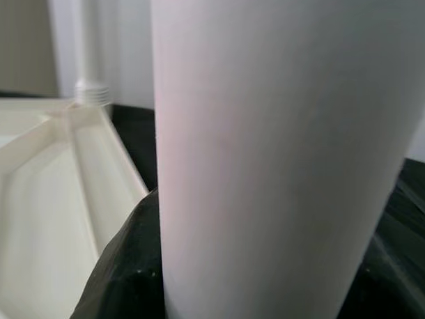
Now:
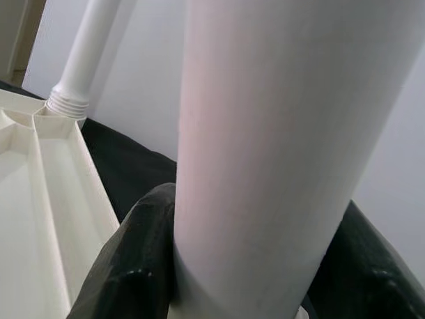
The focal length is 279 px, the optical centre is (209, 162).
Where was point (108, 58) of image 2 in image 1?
[111, 46]
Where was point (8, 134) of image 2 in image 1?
[47, 127]
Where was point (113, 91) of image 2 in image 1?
[124, 73]
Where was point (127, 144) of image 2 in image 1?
[150, 115]
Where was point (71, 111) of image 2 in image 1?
[95, 99]
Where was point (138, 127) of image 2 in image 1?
[154, 97]
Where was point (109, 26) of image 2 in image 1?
[100, 17]
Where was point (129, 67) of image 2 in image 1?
[130, 46]
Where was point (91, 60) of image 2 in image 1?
[96, 52]
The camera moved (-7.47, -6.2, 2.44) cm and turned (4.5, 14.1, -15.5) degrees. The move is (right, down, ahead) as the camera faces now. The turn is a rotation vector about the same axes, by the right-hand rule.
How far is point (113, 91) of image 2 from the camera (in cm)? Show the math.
In image 1: (124, 73)
Lens distortion: small
Corrected for the turn = (124, 73) rotated by (-4.5, -14.1, 15.5) degrees = (73, 58)
Shift in x = 73 − 113 = -40 px
Pixels from centre = 73 − 209 = -136 px
Depth = (focal length × move right − pixels from centre × move ahead) / shift = (279 × (-7.47) − (-136) × 2.44) / (-40) = (-2084.13 − (-331.84)) / (-40) = -1752.29 / (-40) = 43.8 cm
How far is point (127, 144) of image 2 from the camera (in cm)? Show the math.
In image 1: (150, 115)
Lens distortion: small
Corrected for the turn = (150, 115) rotated by (-4.5, -14.1, 15.5) degrees = (88, 110)
Shift in x = 88 − 127 = -39 px
Pixels from centre = 88 − 209 = -121 px
Depth = (focal length × move right − pixels from centre × move ahead) / shift = (279 × (-7.47) − (-121) × 2.44) / (-39) = (-2084.13 − (-295.24)) / (-39) = -1788.89 / (-39) = 45.9 cm
